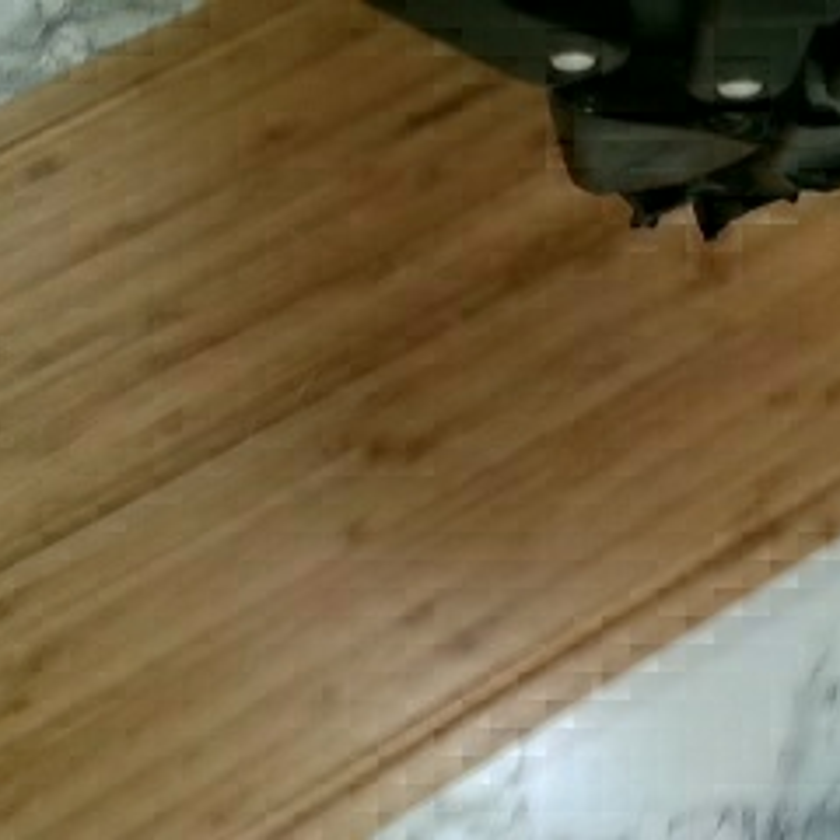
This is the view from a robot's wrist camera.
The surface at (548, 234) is 1.6cm above the work surface.
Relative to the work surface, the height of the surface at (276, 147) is 1.5cm.
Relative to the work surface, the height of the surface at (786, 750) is 0.0cm.
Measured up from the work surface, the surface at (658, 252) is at 1.6cm.
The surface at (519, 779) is 0.0cm above the work surface.
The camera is 38.7cm above the work surface.
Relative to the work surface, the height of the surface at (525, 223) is 1.6cm.
